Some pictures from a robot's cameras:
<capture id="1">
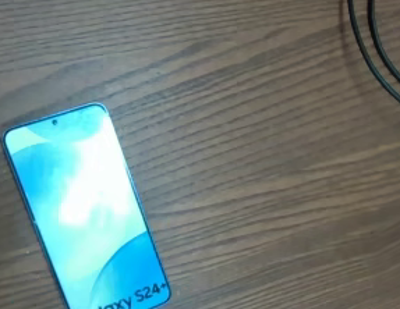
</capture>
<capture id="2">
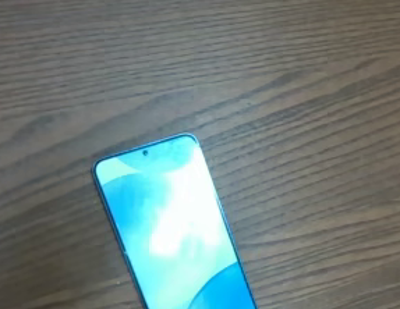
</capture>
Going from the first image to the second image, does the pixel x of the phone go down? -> no
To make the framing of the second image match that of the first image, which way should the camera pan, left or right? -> right
